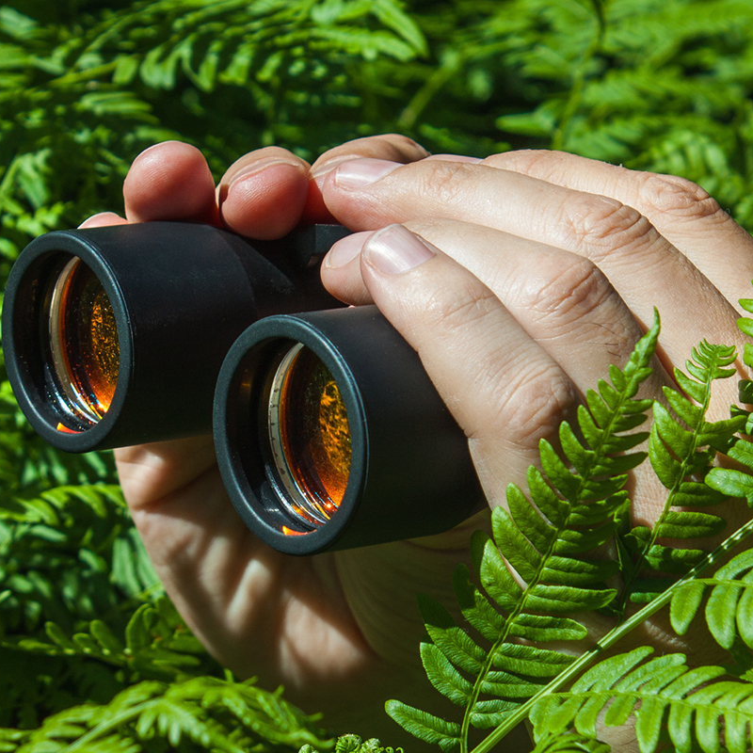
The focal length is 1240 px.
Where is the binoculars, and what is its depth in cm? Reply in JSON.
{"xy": [238, 376], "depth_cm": 24.9}
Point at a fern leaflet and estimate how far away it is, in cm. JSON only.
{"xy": [682, 469], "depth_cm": 20.4}
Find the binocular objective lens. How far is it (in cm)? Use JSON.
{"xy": [309, 437], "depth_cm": 26.3}
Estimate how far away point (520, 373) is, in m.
0.23
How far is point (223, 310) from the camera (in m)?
0.27
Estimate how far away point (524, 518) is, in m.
0.20
